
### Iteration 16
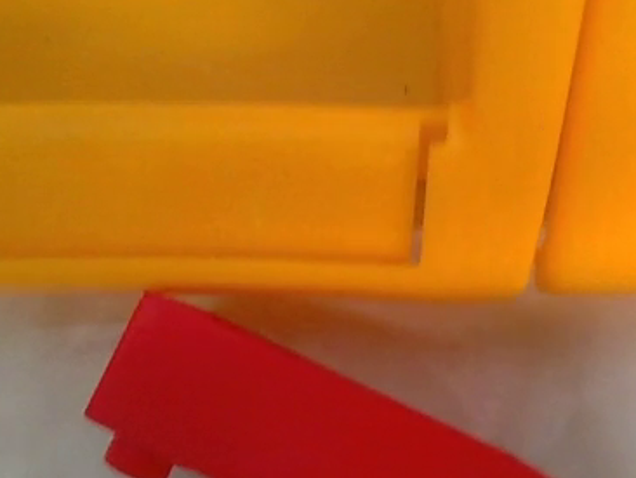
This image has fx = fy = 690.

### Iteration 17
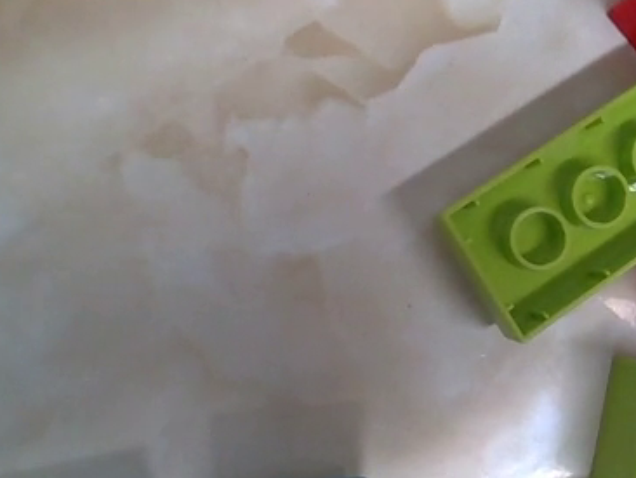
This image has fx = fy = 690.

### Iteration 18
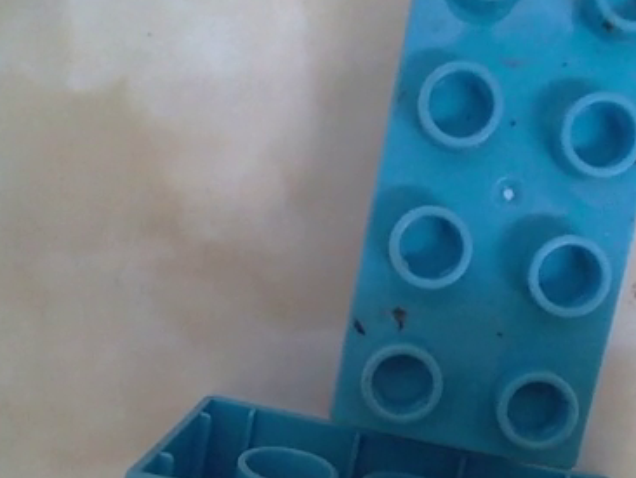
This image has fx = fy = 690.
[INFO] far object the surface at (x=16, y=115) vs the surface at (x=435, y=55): surface at (x=16, y=115)
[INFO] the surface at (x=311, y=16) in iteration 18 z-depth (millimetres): 101
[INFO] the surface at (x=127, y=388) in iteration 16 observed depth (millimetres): 101
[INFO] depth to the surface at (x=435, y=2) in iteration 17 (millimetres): 150
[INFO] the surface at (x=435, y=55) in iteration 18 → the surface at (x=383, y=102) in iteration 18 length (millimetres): 20
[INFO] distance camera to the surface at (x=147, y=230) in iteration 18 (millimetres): 104
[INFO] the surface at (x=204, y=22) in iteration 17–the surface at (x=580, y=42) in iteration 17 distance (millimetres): 82
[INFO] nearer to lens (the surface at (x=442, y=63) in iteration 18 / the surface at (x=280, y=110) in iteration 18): surface at (x=442, y=63) in iteration 18
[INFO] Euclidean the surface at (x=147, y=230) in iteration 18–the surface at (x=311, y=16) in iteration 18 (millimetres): 39
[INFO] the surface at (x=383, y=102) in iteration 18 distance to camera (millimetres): 99
